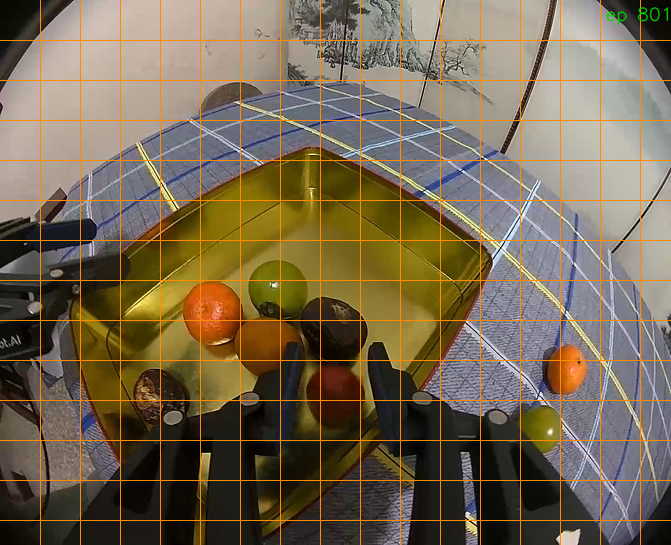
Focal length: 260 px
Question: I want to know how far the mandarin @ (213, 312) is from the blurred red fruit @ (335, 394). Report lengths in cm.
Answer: 7.9cm.

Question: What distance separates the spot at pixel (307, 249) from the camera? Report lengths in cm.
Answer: 19.7cm.

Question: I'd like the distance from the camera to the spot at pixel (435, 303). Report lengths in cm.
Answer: 17.9cm.

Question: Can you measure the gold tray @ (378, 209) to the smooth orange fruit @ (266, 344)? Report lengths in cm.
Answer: 13.7cm.

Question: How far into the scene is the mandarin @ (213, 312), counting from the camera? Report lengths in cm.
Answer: 13.1cm.

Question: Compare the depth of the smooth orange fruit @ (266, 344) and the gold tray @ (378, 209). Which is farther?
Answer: The gold tray.

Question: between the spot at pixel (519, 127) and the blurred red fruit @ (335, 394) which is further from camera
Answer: The spot at pixel (519, 127).

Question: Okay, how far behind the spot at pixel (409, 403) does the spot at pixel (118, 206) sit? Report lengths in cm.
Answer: 14.7cm.

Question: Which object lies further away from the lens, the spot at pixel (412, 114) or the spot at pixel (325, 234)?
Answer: The spot at pixel (412, 114).

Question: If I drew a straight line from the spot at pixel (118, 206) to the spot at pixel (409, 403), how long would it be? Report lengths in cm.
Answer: 34.7cm.

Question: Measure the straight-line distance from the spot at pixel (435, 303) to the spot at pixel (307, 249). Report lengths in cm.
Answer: 10.5cm.

